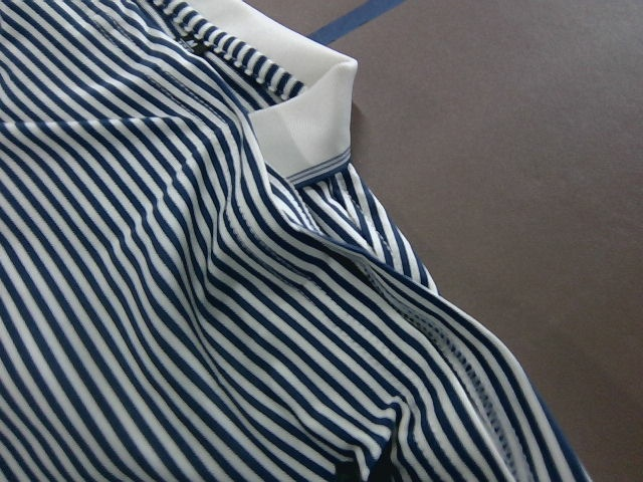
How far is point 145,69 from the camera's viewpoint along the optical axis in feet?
0.66

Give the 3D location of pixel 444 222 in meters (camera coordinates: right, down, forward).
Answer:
(0.049, -0.007, 0.187)

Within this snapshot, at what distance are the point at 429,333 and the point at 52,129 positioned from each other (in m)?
0.17

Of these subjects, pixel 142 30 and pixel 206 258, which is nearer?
pixel 206 258

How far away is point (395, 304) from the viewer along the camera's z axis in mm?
163

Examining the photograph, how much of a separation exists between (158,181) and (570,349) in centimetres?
16.9

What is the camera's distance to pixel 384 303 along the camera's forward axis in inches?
6.45

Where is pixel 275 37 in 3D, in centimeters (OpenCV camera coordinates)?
(-2.1, -9.0, 20.7)

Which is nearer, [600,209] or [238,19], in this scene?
[600,209]

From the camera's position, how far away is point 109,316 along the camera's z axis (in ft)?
0.56

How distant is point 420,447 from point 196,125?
14.9cm

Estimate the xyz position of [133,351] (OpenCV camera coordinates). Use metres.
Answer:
(-0.068, 0.040, 0.166)

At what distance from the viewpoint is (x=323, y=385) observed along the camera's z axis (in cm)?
15.7

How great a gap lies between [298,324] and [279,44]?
0.12 m

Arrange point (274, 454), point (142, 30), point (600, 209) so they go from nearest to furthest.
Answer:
1. point (274, 454)
2. point (600, 209)
3. point (142, 30)

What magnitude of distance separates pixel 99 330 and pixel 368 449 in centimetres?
10.3

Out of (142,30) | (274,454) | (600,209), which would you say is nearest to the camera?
(274,454)

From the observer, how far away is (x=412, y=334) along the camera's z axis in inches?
6.27

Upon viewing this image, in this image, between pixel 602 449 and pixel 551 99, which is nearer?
pixel 602 449

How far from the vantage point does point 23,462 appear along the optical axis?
0.16 m

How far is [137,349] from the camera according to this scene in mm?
165

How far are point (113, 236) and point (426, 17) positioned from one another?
17.1 cm

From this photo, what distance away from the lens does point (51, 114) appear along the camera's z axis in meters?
0.20
